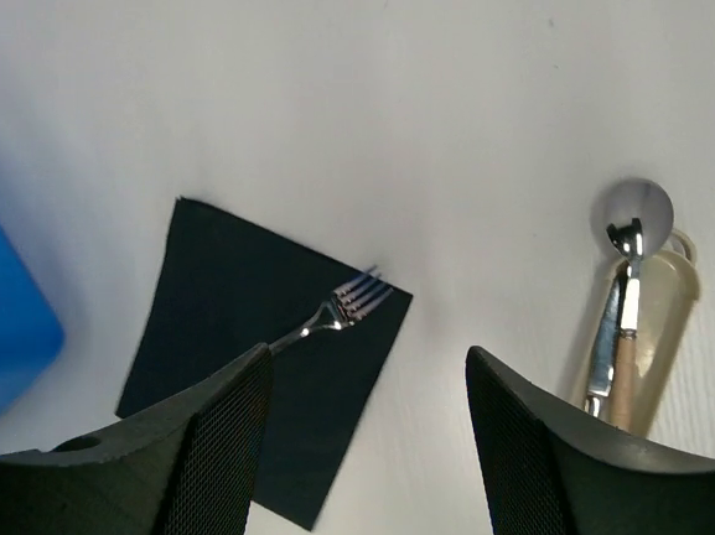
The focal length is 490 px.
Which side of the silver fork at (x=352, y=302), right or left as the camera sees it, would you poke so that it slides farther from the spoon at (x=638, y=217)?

Right.

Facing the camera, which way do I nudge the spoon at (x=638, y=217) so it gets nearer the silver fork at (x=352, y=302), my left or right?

Right.

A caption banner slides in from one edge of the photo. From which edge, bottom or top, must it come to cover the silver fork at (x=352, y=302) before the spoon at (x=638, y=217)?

Bottom.

